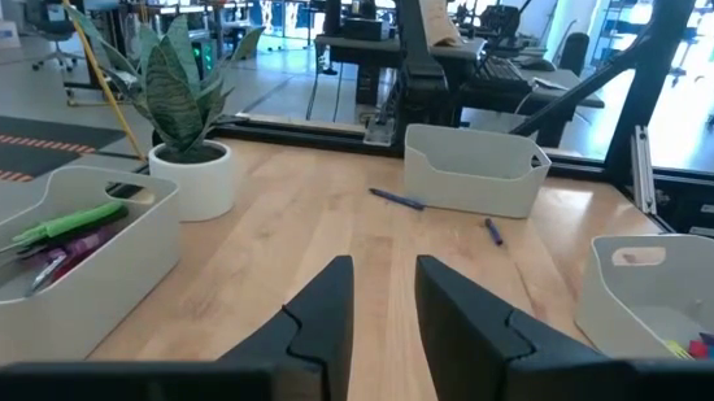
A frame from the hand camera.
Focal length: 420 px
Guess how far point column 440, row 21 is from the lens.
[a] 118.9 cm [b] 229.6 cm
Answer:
a
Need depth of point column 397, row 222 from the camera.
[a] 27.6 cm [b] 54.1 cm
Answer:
b
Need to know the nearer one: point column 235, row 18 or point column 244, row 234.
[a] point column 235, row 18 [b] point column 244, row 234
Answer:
b
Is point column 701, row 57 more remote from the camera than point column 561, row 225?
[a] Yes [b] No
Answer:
a
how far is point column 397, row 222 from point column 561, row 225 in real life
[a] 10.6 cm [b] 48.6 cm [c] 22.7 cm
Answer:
c
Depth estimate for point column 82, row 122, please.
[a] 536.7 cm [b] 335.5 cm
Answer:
b
